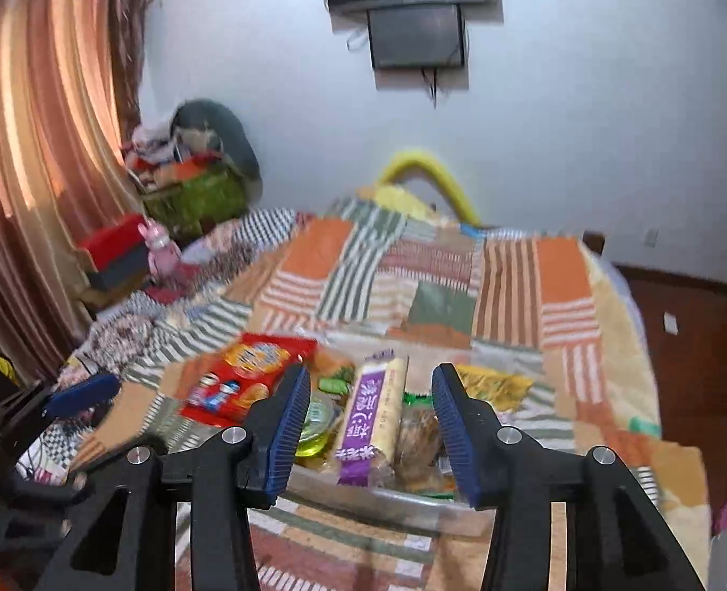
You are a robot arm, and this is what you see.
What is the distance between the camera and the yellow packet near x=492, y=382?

I'd estimate 9.2 in.

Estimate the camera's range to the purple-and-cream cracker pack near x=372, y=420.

Depth: 8.6 in.

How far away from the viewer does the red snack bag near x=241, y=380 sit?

It's 10.4 in away.

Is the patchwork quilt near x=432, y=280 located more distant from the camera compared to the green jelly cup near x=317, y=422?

Yes

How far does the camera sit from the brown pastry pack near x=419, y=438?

Around 8.7 in.

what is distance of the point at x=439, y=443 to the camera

I'd say 8.9 in.

